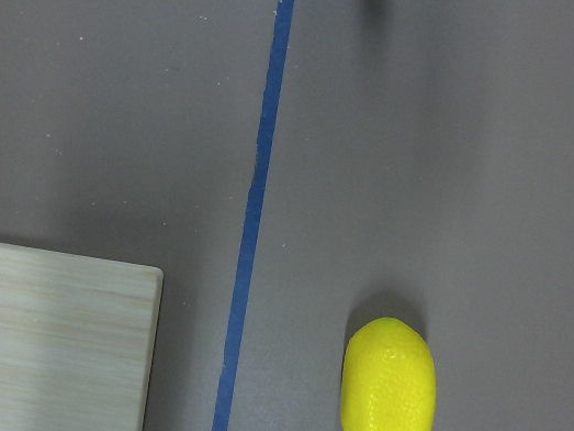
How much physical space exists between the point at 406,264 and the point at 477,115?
4.03 inches

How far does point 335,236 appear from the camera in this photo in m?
0.321

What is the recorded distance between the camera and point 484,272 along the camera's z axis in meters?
0.320

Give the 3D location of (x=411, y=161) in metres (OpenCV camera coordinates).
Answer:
(0.078, -0.034, 0.319)

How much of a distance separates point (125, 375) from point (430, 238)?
20.8cm

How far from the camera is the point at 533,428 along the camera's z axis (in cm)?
32.2

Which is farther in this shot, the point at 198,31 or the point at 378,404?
the point at 198,31

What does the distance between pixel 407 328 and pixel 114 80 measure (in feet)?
0.774

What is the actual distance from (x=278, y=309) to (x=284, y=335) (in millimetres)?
17

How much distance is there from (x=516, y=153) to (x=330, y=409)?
0.653ft

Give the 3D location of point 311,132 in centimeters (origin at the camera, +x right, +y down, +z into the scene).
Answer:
(1.5, -5.2, 31.9)

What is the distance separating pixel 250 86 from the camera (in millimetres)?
319

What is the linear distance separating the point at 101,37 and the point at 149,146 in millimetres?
75

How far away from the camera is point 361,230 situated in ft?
1.051

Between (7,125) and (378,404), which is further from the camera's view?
(7,125)

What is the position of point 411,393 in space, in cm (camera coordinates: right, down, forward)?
(6.9, 9.8, 28.1)

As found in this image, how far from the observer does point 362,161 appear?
1.047 feet

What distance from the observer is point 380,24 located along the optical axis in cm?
31.6

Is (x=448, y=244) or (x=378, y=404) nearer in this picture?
(x=378, y=404)

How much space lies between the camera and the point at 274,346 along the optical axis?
0.323 meters

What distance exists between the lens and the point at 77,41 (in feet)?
1.049
